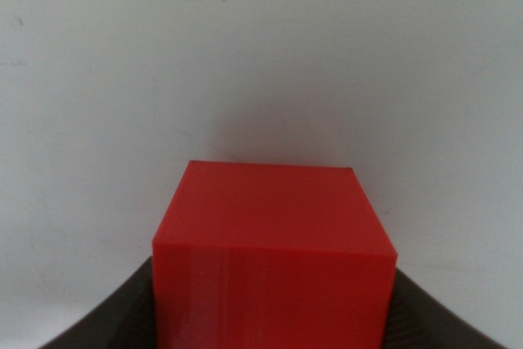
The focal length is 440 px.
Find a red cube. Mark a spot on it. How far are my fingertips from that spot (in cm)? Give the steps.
Where the fingertips would meet: pixel (264, 290), depth ≈ 11.9 cm
Red cube: pixel (271, 254), depth ≈ 9.3 cm
Ahead = object depth - fingertip depth = 9.3 - 11.9 = -2.6 cm
Right of the fingertips ≈ 0.0 cm
Down from the fingertips ≈ -1.4 cm
Total distance = sqrt(ahead^2 + right^2 + down^2) = sqrt((-2.6)^2 + 0.0^2 + (-1.4)^2) = 3.0 cm
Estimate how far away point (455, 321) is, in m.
0.09
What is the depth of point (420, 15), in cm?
13.6
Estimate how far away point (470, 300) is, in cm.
16.7
